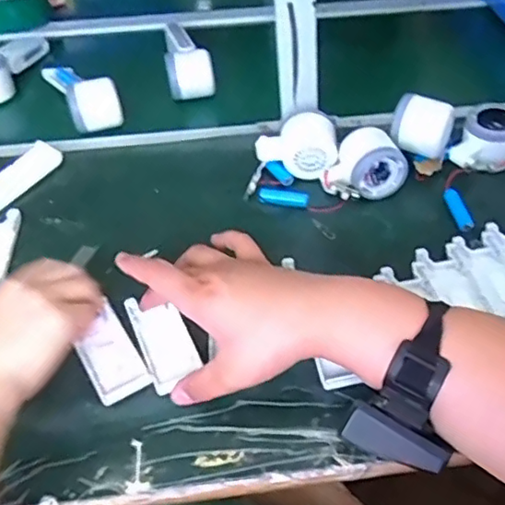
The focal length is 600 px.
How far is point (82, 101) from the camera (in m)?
0.728
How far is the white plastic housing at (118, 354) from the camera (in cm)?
48.9
